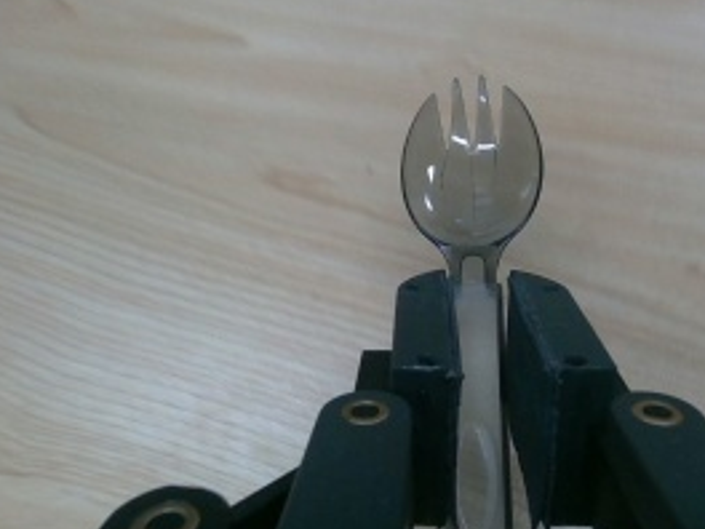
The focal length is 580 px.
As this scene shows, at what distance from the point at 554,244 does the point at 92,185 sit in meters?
0.132

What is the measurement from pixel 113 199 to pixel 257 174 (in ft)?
0.136

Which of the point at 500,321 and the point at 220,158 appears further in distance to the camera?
the point at 220,158

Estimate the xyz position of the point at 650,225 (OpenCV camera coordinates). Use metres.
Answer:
(0.077, -0.010, 0.142)

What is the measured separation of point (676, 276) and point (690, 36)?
9.3cm

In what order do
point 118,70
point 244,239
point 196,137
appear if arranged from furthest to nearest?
point 118,70 > point 196,137 > point 244,239

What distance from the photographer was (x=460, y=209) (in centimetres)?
9.9

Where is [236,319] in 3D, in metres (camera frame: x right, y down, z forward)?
(-0.028, 0.014, 0.147)

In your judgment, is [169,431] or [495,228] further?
[169,431]

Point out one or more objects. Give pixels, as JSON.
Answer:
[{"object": "clear smoky plastic spork", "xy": [471, 185]}]

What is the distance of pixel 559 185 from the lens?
15.3 centimetres

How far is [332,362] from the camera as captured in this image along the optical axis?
13.7 centimetres

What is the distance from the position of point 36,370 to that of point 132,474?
3.9cm

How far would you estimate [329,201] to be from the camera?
162 mm

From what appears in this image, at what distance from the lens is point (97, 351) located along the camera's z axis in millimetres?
149

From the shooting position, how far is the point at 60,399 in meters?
0.143

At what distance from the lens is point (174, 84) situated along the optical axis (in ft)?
0.648

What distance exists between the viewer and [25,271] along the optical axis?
0.543 ft
